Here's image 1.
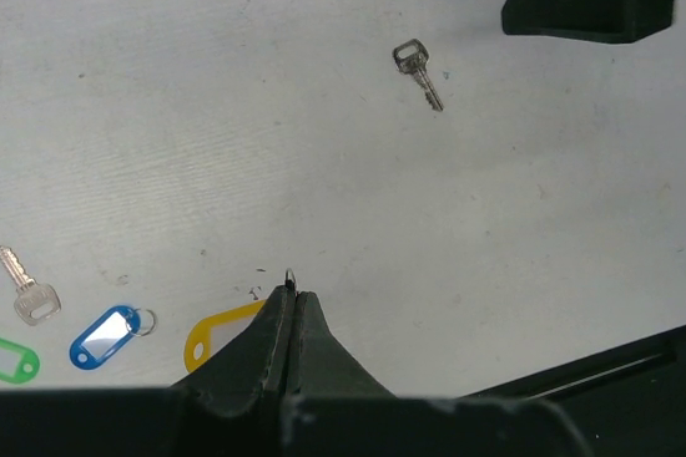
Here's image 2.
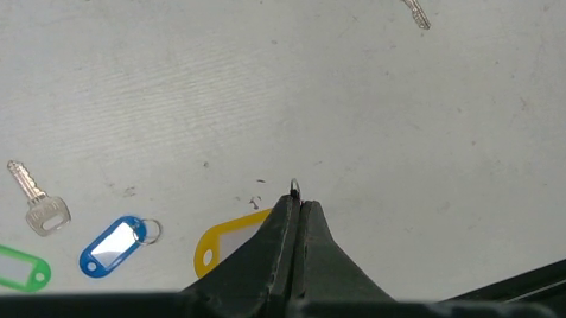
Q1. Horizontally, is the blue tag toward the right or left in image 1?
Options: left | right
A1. left

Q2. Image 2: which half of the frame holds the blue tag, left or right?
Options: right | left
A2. left

